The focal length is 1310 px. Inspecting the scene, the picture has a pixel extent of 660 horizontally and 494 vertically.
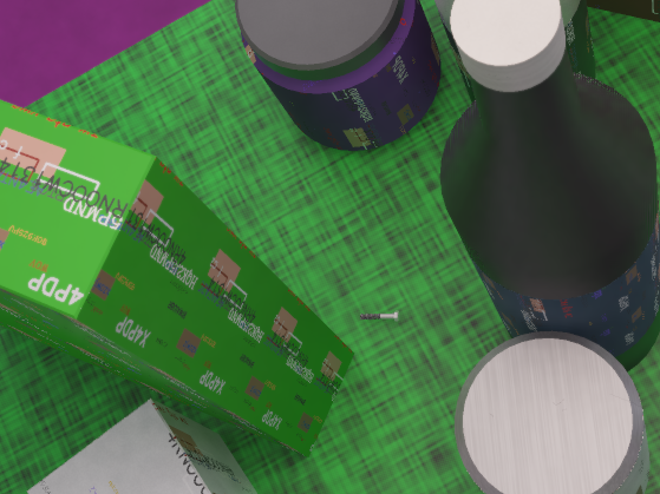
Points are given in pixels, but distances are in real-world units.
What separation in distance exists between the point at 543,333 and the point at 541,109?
16.3cm

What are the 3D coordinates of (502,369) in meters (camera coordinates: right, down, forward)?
(0.069, 0.049, 0.519)

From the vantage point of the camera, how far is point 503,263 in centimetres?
45.2

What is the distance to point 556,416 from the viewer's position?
0.51 m

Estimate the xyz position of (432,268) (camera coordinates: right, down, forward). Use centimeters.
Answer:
(5.2, 1.1, 65.6)

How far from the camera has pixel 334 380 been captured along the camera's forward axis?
637mm

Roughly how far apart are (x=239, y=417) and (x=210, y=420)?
11.0 cm

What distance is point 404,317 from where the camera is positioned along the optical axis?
25.65 inches

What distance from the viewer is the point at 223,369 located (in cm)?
51.1

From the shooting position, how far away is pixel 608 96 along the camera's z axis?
0.44 meters

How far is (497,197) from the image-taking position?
0.43 m

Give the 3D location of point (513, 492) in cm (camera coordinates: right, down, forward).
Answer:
(7.1, 9.5, 50.3)

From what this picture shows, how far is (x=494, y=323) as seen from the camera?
639 millimetres

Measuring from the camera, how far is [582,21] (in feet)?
1.91
